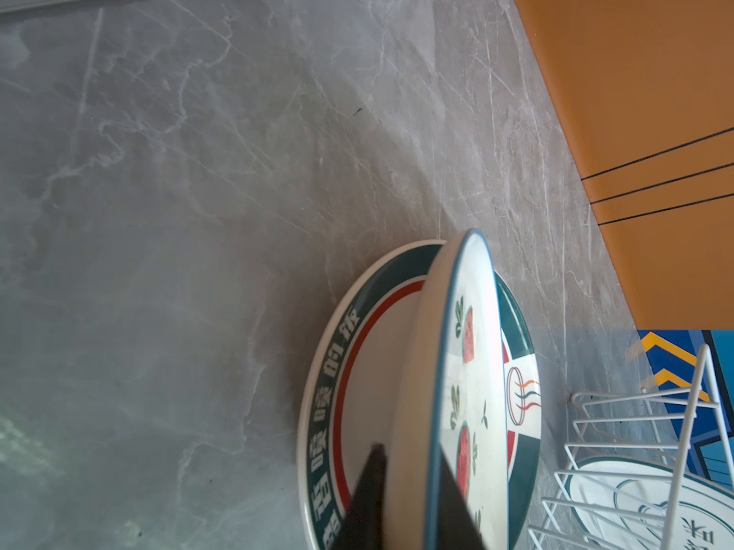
Tell me how much farther the gripper must advance to line up with the plate near (727, 532).
~6.7 cm
State whether the plate near (727, 532) appears left or right of the gripper.
right
